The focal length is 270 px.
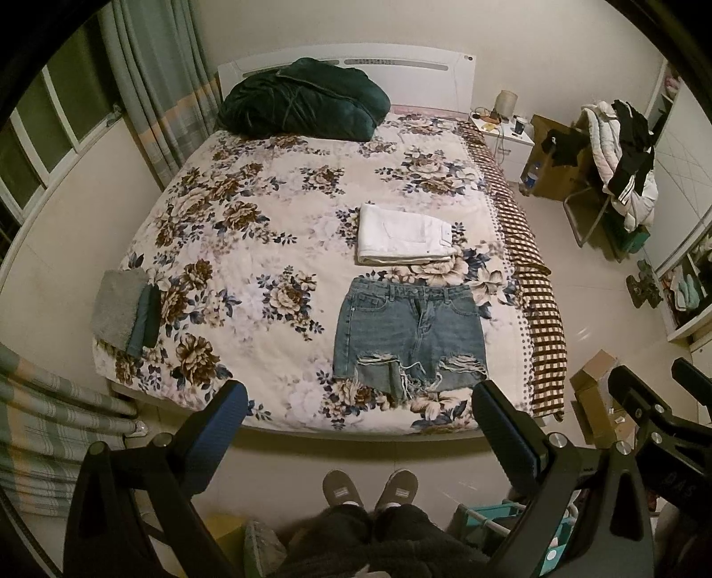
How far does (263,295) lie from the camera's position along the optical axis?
2.755 ft

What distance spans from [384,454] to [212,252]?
1.07m

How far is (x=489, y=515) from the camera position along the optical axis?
29.92 inches

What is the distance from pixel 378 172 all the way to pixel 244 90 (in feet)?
3.78

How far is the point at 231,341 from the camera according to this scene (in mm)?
773

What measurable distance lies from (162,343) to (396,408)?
80.7 cm

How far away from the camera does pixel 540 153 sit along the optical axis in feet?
5.05

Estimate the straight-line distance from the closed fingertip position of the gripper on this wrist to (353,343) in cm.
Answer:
63.4

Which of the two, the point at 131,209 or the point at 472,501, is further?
the point at 131,209

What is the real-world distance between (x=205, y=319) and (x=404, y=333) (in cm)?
63.7

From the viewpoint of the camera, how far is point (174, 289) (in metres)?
0.86

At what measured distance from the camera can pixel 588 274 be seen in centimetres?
147.1

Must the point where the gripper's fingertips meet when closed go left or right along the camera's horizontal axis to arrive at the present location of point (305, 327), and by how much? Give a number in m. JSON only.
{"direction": "left", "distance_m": 0.153}

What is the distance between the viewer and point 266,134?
4.241 feet

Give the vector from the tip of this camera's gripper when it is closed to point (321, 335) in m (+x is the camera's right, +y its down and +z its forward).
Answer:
(-0.104, 0.064, 0.645)

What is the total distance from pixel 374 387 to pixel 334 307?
264mm

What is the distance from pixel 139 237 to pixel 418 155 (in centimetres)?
144.4

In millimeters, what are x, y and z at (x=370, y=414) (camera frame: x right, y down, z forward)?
(33, 306, 687)

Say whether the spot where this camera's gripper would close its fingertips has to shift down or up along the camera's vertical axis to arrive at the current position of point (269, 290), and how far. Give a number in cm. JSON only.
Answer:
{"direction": "up", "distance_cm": 6.7}

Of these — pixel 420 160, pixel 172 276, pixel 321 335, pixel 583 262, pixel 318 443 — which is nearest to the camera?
pixel 321 335

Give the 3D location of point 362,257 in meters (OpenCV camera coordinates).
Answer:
(0.014, -0.137, 0.861)

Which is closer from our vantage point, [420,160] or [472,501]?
[472,501]

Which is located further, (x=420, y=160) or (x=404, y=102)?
(x=404, y=102)

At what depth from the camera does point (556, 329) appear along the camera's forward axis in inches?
29.05

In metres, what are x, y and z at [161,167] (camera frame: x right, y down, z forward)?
(-1.248, -0.845, 1.242)

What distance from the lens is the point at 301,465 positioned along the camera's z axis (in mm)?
994

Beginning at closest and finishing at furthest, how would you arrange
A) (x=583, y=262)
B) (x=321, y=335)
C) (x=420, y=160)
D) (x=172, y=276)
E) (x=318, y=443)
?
(x=321, y=335), (x=172, y=276), (x=318, y=443), (x=420, y=160), (x=583, y=262)
